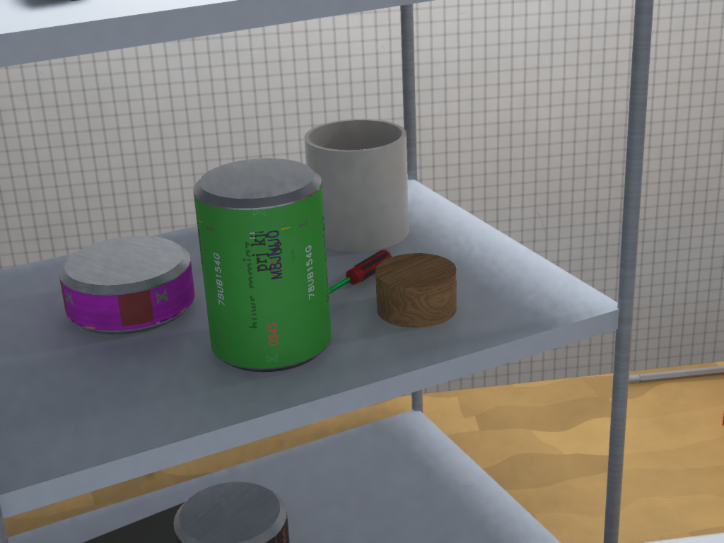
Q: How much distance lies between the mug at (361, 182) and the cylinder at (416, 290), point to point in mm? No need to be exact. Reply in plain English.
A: The cylinder at (416, 290) lies at a distance from the mug at (361, 182) of about 127 mm.
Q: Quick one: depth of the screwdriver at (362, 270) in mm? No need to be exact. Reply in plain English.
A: The distance from the camera to the screwdriver at (362, 270) is 768 mm.
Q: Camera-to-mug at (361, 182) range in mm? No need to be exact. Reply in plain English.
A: Looking through the camera, the mug at (361, 182) is about 797 mm away.
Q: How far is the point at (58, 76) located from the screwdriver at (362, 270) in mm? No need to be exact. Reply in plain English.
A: The actual distance between the point at (58, 76) and the screwdriver at (362, 270) is close to 555 mm.
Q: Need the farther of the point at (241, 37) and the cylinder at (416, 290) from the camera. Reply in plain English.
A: Of the point at (241, 37) and the cylinder at (416, 290), the more distant from the viewpoint is the point at (241, 37).
